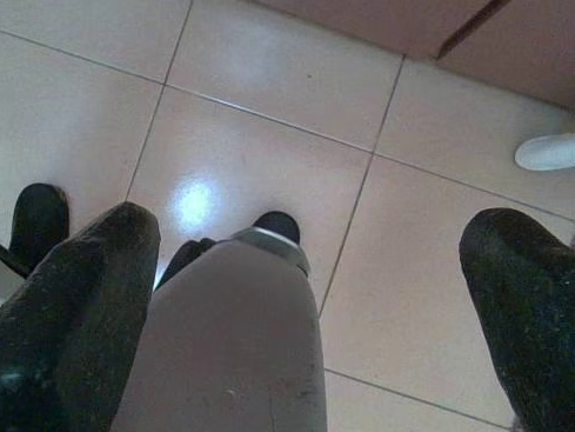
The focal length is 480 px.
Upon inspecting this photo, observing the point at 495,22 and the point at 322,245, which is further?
the point at 322,245

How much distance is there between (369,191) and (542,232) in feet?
1.868

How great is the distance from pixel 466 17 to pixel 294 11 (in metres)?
0.219

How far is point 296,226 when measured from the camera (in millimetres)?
644

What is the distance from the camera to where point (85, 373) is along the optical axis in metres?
0.063

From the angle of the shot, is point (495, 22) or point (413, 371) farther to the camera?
point (413, 371)

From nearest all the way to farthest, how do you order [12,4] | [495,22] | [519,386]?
[519,386]
[495,22]
[12,4]

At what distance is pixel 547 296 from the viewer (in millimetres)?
72

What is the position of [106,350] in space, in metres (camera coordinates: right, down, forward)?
(-0.027, 0.020, 0.070)

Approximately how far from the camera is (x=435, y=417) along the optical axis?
26.16 inches

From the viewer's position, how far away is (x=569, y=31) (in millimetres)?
445

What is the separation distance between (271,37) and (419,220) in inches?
12.57

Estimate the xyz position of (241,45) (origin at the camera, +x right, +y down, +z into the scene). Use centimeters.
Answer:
(-6.2, -23.0, 63.0)

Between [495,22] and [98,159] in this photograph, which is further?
[98,159]

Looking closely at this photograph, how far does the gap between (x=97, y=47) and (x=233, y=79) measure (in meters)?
0.189

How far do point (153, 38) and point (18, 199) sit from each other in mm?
283

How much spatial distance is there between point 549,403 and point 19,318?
0.075m

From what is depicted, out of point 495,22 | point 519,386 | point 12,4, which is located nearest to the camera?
point 519,386

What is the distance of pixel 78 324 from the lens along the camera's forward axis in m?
0.061

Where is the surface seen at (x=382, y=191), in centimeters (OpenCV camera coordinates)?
(12.9, -3.4, 65.0)

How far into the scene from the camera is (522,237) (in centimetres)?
8.4

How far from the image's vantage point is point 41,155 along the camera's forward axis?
624 millimetres

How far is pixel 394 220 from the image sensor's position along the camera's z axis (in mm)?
652
